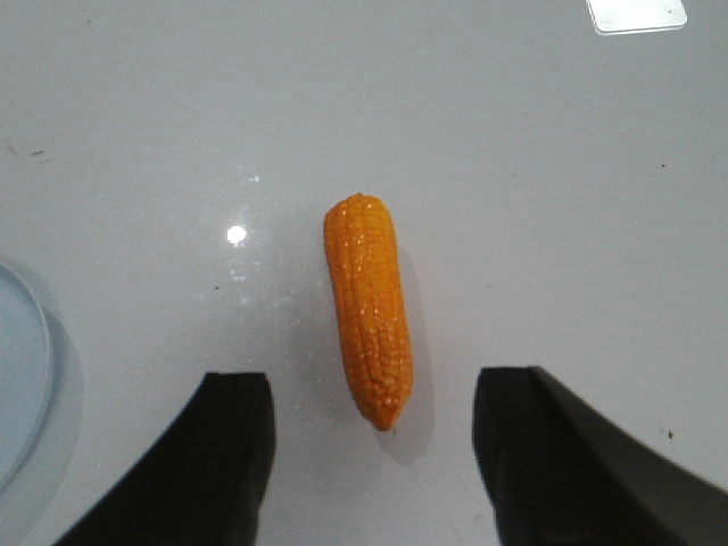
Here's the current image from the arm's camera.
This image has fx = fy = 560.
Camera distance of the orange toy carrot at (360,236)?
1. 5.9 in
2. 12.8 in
2. 12.8 in
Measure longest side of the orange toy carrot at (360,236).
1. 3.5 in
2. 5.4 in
2. 5.4 in
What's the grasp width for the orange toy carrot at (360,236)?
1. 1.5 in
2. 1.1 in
1. 1.5 in
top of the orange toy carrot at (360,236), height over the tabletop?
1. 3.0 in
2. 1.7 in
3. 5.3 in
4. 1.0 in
2. 1.7 in
